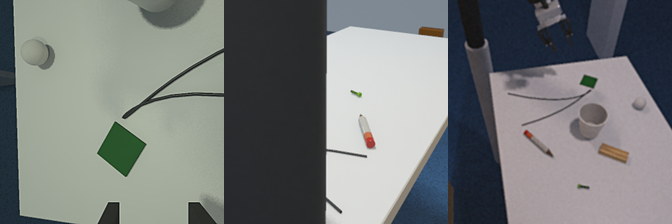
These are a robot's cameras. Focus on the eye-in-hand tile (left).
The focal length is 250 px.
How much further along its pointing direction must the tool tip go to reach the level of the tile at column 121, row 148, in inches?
6.9 in.

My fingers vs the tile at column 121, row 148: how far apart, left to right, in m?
0.035 m left.

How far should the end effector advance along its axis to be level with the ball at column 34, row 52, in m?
0.201 m in the pointing direction.

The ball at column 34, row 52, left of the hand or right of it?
I'd say left.

